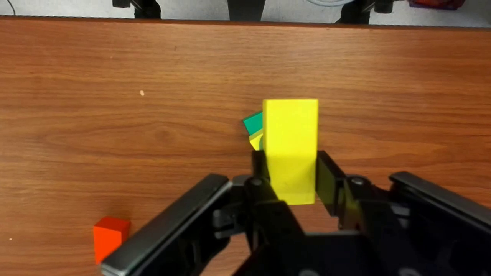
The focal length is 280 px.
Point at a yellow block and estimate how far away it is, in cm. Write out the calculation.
Position in the image: (290, 115)
Edge pixels: (264, 151), (316, 151)
Size in the image = 316 − 264 = 52 px
True size ≈ 3.0 cm
Distance = focal length × true size ÷ size in the image = 280 × 3.0 ÷ 52 = 16.2 cm
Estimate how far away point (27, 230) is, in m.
0.319
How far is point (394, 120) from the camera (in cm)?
30.0
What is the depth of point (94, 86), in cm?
29.6
